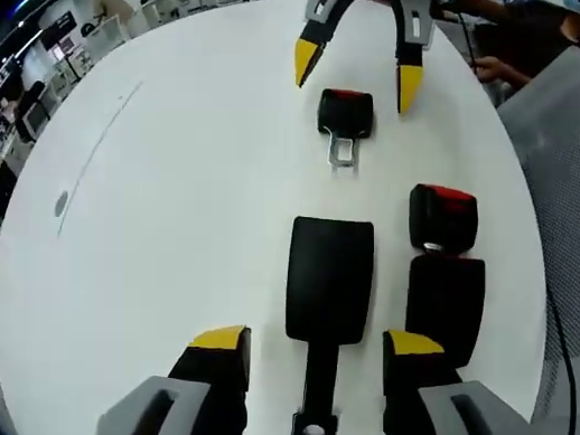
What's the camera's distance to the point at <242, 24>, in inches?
14.6 in
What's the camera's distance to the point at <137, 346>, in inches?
6.0 in
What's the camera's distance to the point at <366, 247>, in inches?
5.3 in
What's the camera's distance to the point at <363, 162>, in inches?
7.7 in
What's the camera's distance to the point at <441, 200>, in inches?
5.5 in
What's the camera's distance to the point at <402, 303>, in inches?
5.8 in
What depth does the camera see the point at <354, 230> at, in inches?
5.5 in
